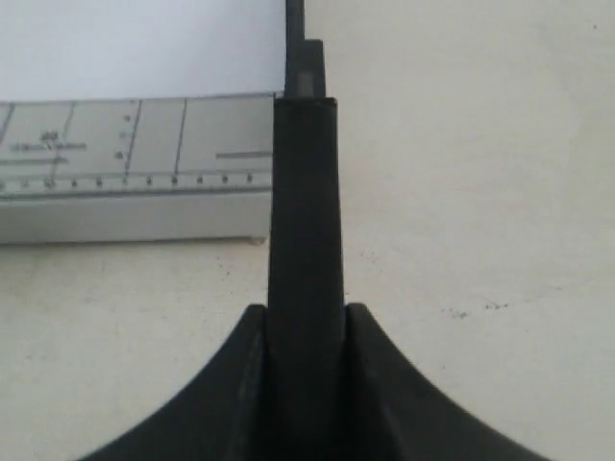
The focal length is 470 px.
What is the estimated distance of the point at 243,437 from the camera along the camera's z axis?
6.6 cm

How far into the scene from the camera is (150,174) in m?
0.18

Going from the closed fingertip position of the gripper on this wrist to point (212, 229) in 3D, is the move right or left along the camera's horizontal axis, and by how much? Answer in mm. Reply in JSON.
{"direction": "left", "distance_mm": 38}

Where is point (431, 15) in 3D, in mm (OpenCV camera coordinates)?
(72, -112, 275)

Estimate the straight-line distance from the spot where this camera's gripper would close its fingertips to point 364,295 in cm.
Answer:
7.9

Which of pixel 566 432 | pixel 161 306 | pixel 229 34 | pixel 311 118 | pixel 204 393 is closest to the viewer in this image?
pixel 204 393

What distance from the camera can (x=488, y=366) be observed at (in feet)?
0.59

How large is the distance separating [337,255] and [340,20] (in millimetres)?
211

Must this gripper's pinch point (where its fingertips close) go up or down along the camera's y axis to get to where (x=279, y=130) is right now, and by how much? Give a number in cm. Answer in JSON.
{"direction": "up", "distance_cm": 5.2}

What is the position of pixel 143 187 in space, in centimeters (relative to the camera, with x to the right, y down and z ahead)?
(-6.2, -0.9, 18.2)

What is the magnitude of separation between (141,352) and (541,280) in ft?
0.54

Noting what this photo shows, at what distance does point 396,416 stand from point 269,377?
24 mm

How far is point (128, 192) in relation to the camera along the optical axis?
0.18 m

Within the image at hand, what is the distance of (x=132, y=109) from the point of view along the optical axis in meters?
0.20

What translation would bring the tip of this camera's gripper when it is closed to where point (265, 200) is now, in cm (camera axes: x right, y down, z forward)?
(-1.5, -3.6, 5.9)

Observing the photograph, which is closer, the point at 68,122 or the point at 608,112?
the point at 68,122

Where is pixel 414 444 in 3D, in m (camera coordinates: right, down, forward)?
(0.014, 0.030, 0.061)

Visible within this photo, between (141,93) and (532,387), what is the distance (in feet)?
0.64

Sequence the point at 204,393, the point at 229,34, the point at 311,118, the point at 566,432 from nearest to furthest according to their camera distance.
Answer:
the point at 204,393 → the point at 311,118 → the point at 566,432 → the point at 229,34

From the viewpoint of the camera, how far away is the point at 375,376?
0.257 feet

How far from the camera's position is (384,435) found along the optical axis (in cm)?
6.4

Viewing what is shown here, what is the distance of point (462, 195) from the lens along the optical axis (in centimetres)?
21.6

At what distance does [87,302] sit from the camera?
199 mm

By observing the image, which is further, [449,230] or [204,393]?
[449,230]

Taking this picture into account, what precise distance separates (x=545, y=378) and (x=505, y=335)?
19 millimetres

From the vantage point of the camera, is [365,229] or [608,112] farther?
[608,112]

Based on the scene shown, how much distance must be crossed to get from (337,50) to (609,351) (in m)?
0.19
